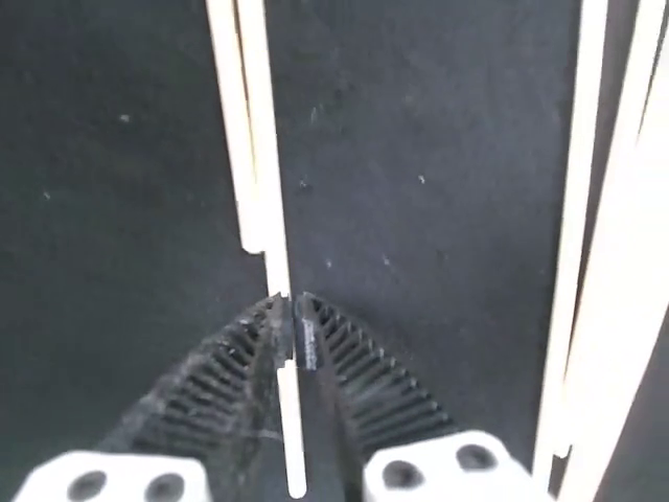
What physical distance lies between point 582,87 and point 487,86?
2.7 centimetres

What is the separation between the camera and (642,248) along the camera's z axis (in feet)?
0.49

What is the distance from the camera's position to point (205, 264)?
0.464 feet

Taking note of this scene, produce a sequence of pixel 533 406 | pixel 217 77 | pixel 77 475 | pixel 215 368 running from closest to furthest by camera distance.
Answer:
pixel 77 475, pixel 215 368, pixel 217 77, pixel 533 406

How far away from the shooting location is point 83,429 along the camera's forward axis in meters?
0.15

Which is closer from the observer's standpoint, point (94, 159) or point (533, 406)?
point (94, 159)

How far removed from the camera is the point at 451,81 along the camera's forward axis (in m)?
0.13

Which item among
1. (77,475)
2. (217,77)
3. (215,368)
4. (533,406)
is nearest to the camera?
(77,475)

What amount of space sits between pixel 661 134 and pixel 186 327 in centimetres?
15.3

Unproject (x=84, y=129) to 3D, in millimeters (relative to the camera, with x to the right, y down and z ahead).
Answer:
(-66, -31, 128)

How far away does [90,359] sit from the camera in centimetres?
14.8

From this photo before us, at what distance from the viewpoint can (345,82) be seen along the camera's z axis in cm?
13.0

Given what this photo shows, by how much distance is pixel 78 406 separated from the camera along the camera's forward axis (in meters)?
0.15

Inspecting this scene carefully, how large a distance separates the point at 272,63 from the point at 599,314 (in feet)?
0.42

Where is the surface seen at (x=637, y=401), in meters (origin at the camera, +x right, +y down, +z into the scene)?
(0.108, 0.054, 0.166)

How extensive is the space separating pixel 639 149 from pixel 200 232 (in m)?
0.13

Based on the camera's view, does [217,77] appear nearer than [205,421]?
No

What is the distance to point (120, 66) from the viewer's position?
125 mm

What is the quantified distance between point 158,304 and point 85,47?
73 millimetres

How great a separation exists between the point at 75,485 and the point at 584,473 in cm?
17.3

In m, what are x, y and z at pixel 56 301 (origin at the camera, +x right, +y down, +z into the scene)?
(-0.081, 0.017, 0.142)

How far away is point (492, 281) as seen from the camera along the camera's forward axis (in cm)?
14.9
